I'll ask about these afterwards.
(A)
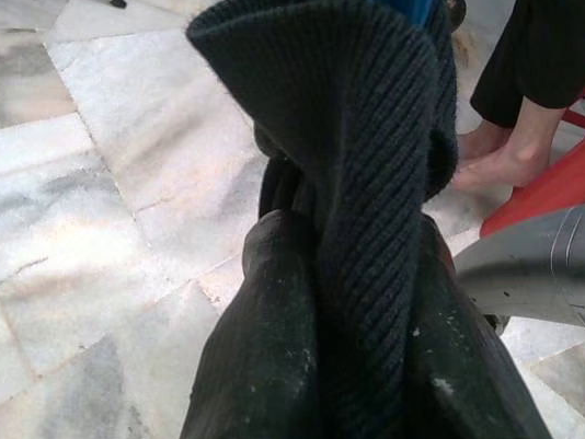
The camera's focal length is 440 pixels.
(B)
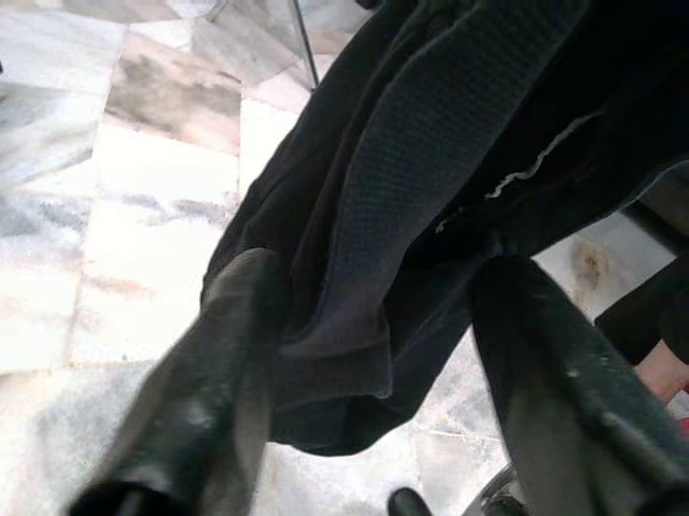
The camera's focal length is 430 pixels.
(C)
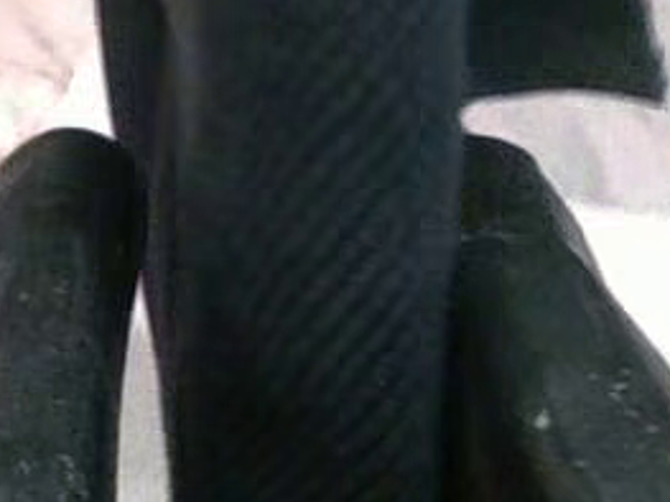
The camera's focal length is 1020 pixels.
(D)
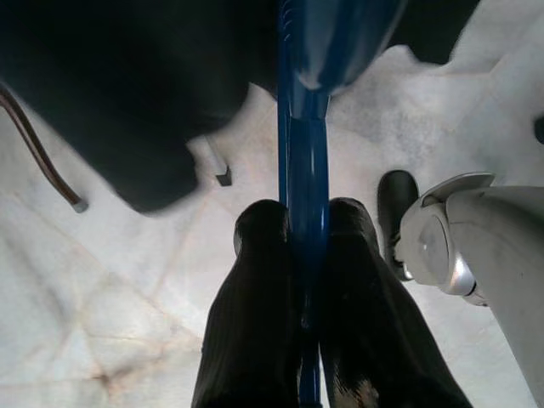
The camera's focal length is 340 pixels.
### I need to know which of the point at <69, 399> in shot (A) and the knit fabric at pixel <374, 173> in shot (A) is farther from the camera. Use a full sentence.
Given the point at <69, 399> in shot (A) and the knit fabric at pixel <374, 173> in shot (A), the farther one from the lens is the point at <69, 399> in shot (A).

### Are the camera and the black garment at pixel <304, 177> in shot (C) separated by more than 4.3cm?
Yep.

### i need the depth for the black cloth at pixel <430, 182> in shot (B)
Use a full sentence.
In camera coordinates, the black cloth at pixel <430, 182> in shot (B) has a depth of 7.0cm.

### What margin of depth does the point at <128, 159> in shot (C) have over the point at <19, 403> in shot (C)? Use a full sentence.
Relative to the camera, the point at <128, 159> in shot (C) is deeper than the point at <19, 403> in shot (C) by 3.3cm.

